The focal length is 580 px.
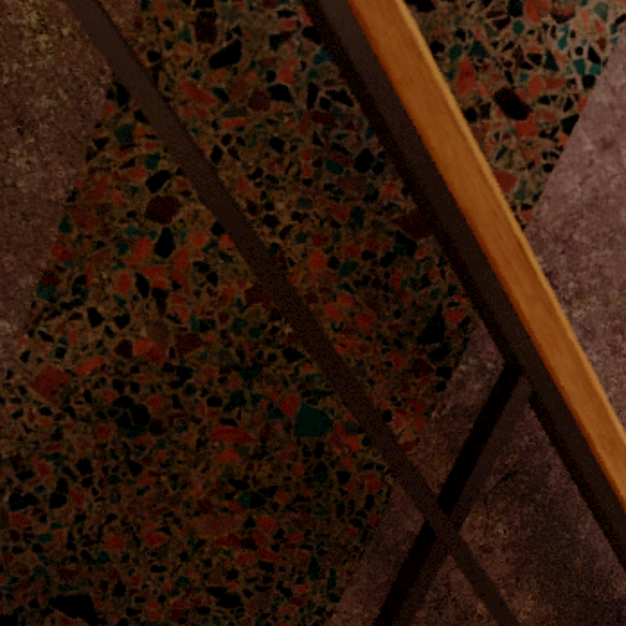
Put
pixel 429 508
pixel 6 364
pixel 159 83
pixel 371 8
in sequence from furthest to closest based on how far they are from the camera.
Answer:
pixel 6 364, pixel 159 83, pixel 429 508, pixel 371 8

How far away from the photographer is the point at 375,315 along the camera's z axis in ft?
2.36

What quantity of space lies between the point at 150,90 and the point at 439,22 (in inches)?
14.2

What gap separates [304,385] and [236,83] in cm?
36

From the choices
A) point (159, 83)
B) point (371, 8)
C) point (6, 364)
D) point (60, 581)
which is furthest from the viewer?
point (60, 581)

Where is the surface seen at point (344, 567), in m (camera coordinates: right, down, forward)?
(0.05, 0.36, 0.79)

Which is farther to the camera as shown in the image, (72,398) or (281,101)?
(72,398)

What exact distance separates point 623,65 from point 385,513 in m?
0.65

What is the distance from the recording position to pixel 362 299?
0.71 metres

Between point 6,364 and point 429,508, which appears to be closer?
point 429,508

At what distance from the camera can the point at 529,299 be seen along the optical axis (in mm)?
523

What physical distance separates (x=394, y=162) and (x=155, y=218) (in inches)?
11.2

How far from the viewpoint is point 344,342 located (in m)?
0.72

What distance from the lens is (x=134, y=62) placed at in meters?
0.47

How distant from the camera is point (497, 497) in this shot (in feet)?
2.60

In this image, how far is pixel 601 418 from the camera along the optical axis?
21.9 inches

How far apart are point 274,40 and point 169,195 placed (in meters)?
0.20

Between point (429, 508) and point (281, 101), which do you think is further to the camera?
point (281, 101)

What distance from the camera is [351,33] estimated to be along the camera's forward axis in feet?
1.58

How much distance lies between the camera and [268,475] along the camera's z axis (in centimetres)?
75

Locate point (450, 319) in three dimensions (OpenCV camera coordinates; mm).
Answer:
(180, 9, 731)

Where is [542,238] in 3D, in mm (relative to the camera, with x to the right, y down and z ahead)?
(296, -95, 720)

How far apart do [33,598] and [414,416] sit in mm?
542
